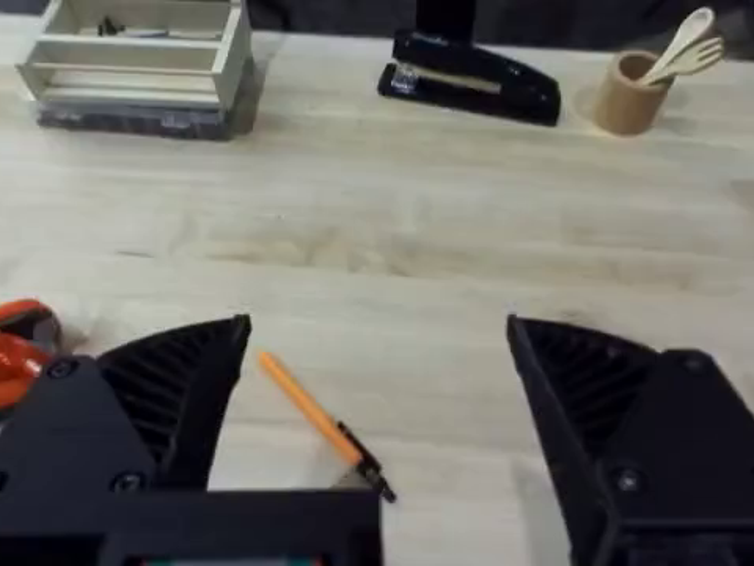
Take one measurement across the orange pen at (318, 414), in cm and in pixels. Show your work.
Real size ≈ 14.1 cm
Edge pixels: (262, 353), (395, 497)
Size in pixels = √((395 − 262)² + (497 − 353)²) = 196 px
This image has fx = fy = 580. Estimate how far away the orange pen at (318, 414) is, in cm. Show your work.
Distance = focal length × real size / size in pixels = 580 × 14.1 / 196 = 41.7 cm
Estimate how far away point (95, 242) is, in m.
0.493
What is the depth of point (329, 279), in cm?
47.5
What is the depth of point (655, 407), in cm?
12.2
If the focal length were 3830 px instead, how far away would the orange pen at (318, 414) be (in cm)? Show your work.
Distance = focal length × real size / size in pixels = 3830 × 14.1 / 196 = 275.5 cm
